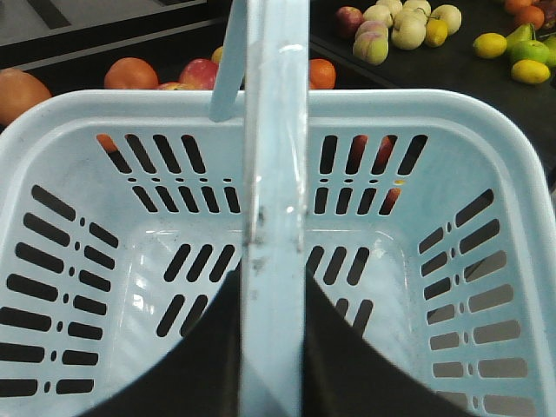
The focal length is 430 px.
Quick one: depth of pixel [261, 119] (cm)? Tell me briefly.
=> Looking through the camera, pixel [261, 119] is about 9.5 cm away.
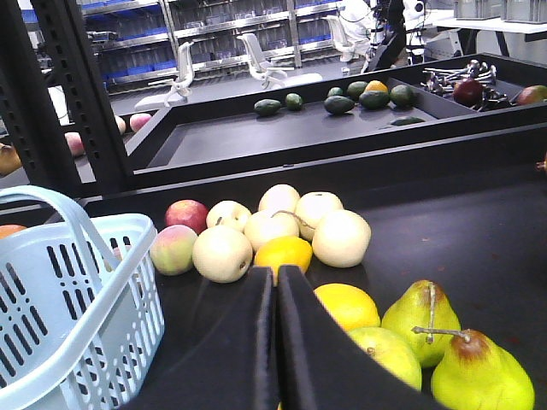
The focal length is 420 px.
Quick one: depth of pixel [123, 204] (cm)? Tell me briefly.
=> Looking through the camera, pixel [123, 204] is about 83.4 cm away.
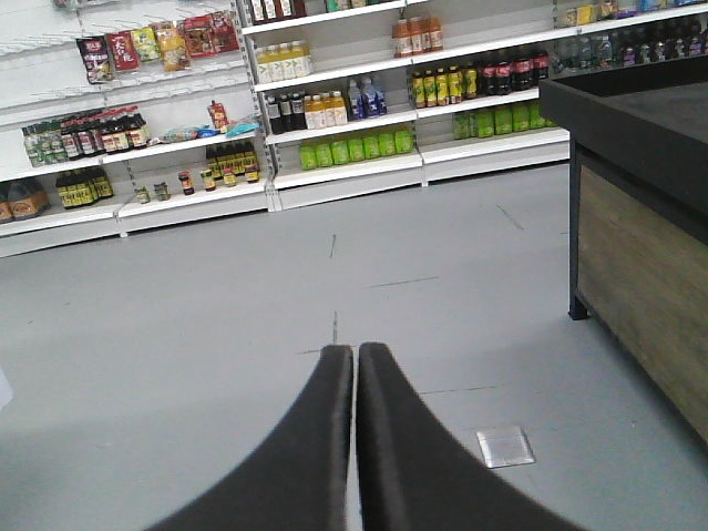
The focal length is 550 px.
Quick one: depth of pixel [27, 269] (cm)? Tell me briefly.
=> Looking through the camera, pixel [27, 269] is about 305.0 cm away.
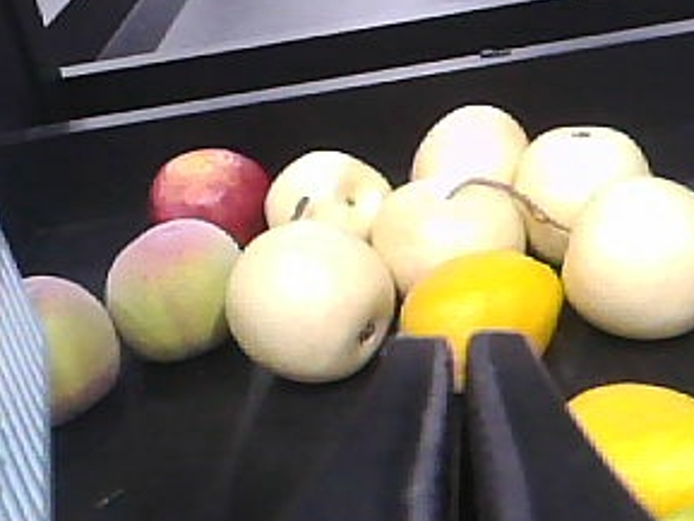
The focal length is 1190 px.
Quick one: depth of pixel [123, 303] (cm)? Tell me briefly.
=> Looking through the camera, pixel [123, 303] is about 65.4 cm away.
